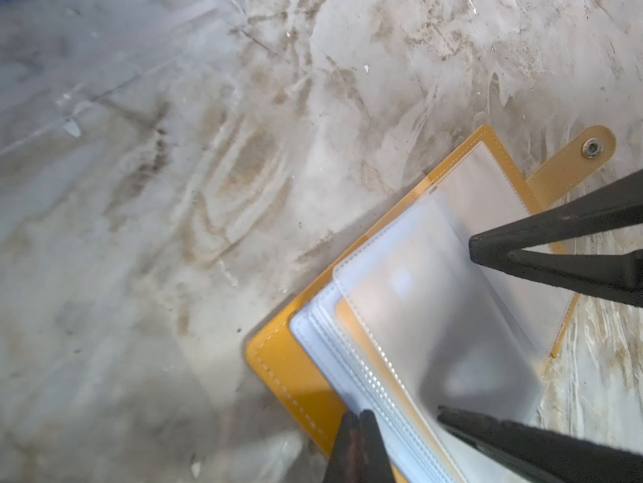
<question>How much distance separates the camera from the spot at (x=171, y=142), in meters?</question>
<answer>0.103 m from the camera.</answer>
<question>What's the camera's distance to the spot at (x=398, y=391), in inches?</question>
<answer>I'd estimate 3.7 in.</answer>
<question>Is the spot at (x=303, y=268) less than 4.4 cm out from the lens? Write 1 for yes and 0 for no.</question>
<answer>0</answer>
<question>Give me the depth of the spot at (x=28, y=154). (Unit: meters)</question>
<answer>0.090 m from the camera.</answer>
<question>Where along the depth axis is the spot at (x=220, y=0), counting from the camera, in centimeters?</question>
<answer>The depth is 12.1 cm.</answer>
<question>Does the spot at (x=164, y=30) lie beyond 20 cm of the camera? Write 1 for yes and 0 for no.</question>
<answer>0</answer>
